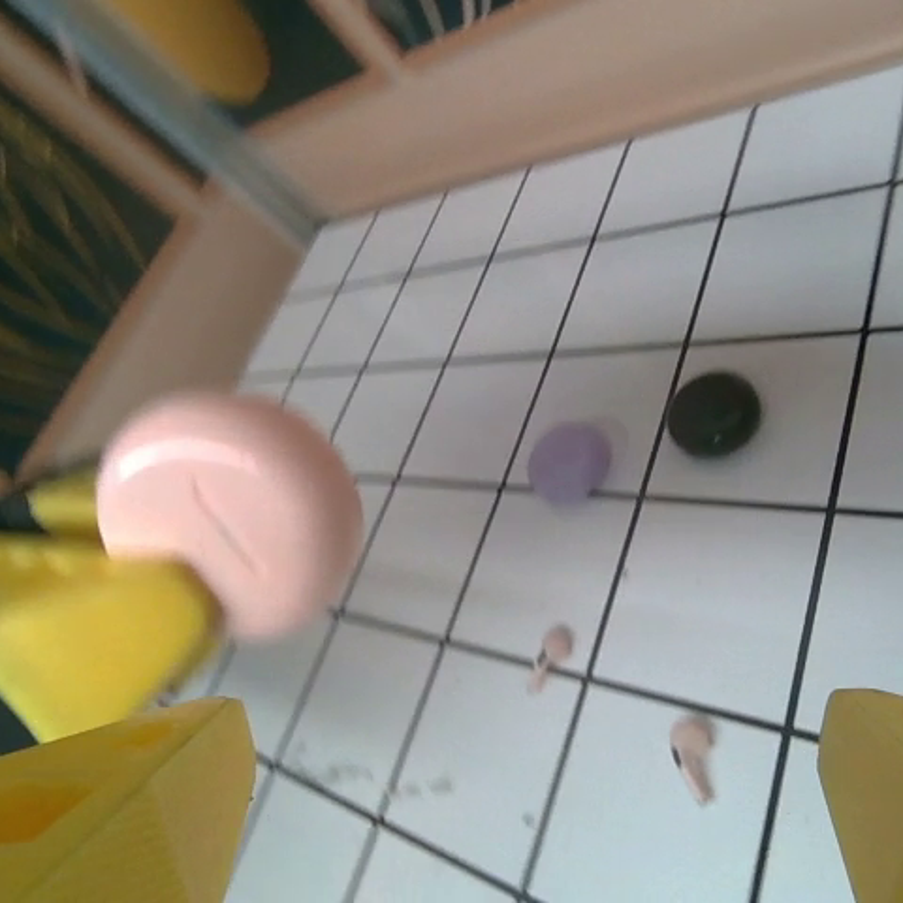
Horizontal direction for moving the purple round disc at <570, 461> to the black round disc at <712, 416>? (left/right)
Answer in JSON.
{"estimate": "right"}
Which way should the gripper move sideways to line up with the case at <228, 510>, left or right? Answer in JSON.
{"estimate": "left"}
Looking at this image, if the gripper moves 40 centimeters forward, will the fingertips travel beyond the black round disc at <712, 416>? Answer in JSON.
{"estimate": true}
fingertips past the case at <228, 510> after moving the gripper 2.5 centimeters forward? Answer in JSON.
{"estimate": false}
